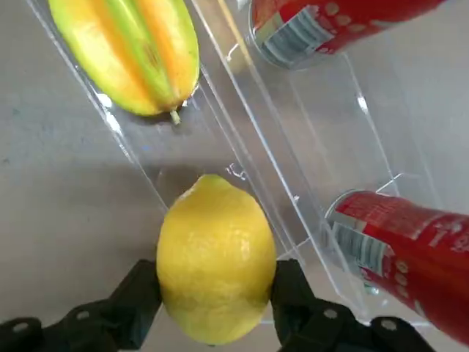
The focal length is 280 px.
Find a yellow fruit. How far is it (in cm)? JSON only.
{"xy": [215, 253], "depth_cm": 10.9}
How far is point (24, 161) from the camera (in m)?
0.195
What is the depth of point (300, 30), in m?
0.119
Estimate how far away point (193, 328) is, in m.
0.117
